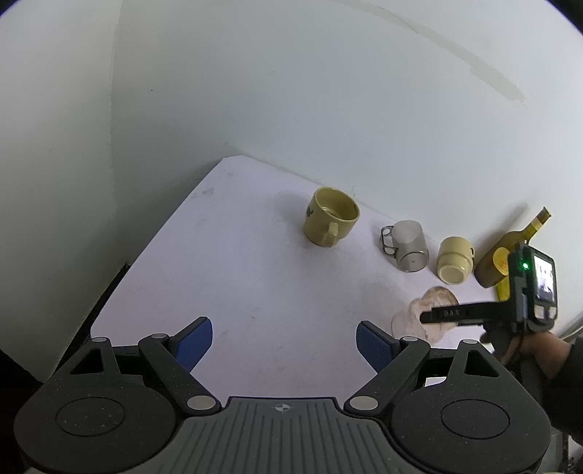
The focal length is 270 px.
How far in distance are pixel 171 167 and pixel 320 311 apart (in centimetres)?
55.6

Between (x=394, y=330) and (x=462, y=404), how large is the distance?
38.6 centimetres

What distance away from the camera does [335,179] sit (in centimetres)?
60.0

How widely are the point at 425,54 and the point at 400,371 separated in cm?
54.5

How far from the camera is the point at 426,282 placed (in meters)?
0.519

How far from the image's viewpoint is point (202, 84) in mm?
499

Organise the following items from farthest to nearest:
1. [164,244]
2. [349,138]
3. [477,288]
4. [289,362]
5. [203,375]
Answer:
[477,288]
[349,138]
[164,244]
[289,362]
[203,375]

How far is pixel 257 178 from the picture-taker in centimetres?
56.2

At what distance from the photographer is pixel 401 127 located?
1.562ft

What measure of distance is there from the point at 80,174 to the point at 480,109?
98.5 centimetres

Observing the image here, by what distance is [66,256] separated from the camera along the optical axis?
63.4cm

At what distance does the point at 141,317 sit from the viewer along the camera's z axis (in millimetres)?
307

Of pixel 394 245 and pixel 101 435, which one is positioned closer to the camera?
pixel 101 435

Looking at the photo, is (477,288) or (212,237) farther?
(477,288)

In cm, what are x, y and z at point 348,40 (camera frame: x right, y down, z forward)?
(11.4, -39.7, 38.2)

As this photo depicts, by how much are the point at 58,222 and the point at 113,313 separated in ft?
1.686

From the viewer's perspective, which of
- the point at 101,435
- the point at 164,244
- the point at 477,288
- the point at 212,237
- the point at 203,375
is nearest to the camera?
the point at 101,435

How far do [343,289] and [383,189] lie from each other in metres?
0.284

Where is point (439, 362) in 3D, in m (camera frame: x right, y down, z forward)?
(0.055, 0.039, 0.081)

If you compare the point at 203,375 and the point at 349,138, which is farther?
the point at 349,138

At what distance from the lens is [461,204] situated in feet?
1.796

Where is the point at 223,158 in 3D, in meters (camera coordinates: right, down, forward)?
(-0.152, -0.233, 0.622)

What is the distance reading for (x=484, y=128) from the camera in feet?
1.352
